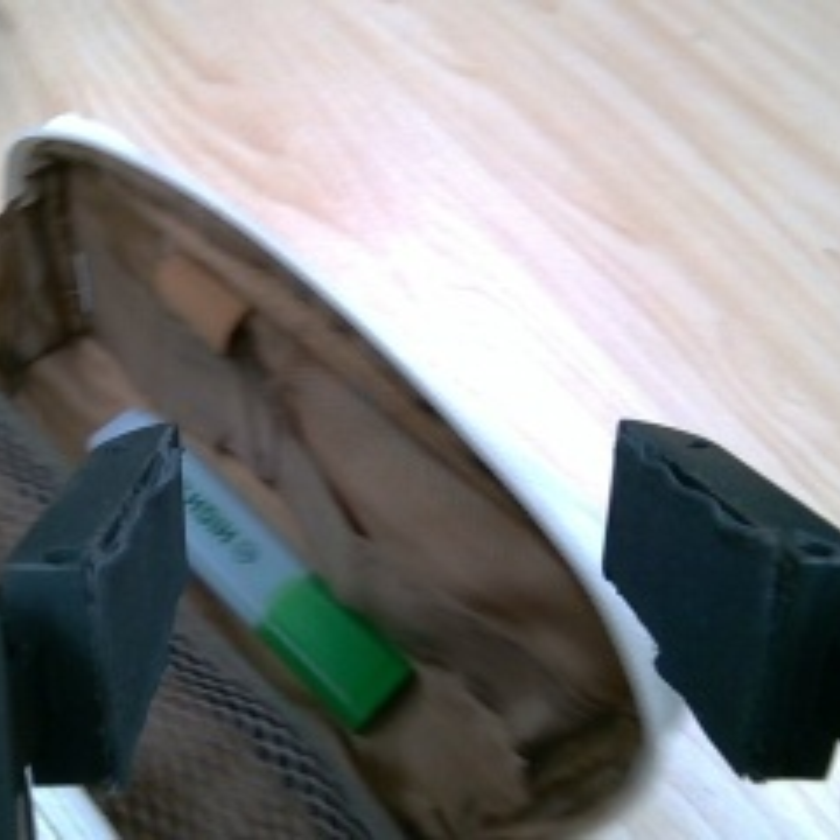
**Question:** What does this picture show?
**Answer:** A robot gripper's two dark jaws are held over an open, brown-lined pouch with a marker inside, on a light wooden surface.

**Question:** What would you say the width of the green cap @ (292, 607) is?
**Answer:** around 0.9 inches

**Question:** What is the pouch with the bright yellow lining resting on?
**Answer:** A wooden surface, but the lining is brown.

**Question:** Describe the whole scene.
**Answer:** An open pouch with a brown fabric lining and a whitish rim lies on a pale wood-grain surface. Inside it is a light-coloured marker with a green end and some printed lettering, and there is mesh along one side. Two dark gripper jaws reach in from the left and right edges of the view.

